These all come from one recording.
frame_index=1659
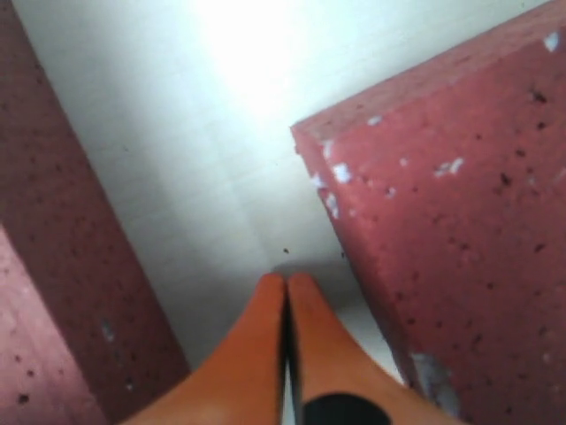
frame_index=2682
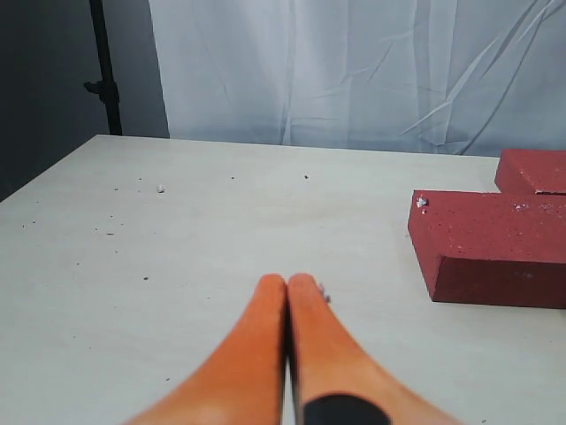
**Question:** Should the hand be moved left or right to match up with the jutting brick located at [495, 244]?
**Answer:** right

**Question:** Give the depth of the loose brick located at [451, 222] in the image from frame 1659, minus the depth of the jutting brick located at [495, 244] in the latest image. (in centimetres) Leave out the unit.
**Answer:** -30.4

